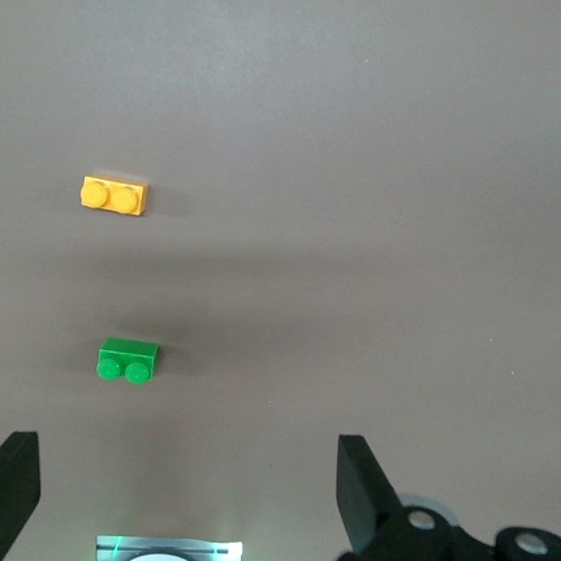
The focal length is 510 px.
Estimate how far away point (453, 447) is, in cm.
64.6
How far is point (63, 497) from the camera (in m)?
0.666
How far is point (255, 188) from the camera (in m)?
0.569
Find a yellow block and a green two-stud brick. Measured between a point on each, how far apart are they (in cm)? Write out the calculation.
Yellow block: pixel (104, 193), depth ~ 52.9 cm
Green two-stud brick: pixel (124, 358), depth ~ 57.4 cm
Gap across the image ~ 18.3 cm
Depth gap = 57.4 - 52.9 = 4.5 cm
Straight-line distance = sqrt(gap across the image**2 + depth gap**2) = sqrt(18.3**2 + 4.5**2) = 18.8 cm
